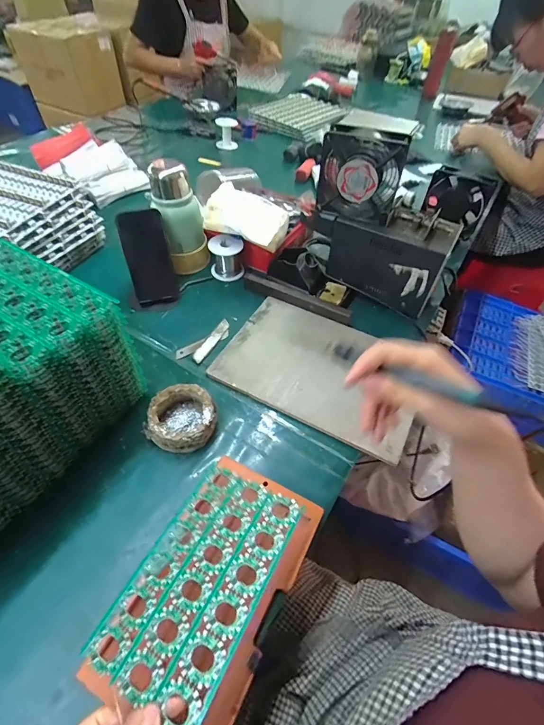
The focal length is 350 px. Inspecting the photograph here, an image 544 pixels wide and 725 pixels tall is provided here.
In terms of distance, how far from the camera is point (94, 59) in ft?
5.955

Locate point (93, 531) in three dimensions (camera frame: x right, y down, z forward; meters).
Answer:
(-0.203, 0.192, 0.400)

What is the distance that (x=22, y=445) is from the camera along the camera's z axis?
362mm

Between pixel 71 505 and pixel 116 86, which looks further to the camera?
pixel 116 86

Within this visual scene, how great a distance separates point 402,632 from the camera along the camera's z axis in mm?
418

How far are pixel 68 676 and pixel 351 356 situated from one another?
39.5cm

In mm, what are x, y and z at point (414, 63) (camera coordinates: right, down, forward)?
(600, -1255, 1476)

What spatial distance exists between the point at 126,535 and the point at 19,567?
0.108 metres

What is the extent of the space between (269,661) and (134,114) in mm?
1451

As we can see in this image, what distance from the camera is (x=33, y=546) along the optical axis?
1.266 ft

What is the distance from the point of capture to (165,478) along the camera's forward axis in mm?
443

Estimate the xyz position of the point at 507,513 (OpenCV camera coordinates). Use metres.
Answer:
(0.233, 0.149, 0.348)

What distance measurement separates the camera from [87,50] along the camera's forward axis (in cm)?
179.0

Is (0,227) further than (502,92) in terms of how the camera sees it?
No

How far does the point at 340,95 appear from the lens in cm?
138.8

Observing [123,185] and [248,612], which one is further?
[123,185]

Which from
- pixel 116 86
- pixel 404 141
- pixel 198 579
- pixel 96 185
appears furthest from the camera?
pixel 116 86

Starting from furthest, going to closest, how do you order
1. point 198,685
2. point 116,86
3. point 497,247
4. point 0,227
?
point 116,86, point 497,247, point 0,227, point 198,685

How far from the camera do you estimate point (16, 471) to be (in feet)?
1.218

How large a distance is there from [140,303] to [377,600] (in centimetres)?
59.3

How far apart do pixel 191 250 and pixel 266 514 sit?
491 millimetres

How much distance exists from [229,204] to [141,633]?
58.8 cm

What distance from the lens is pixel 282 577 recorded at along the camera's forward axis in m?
0.367
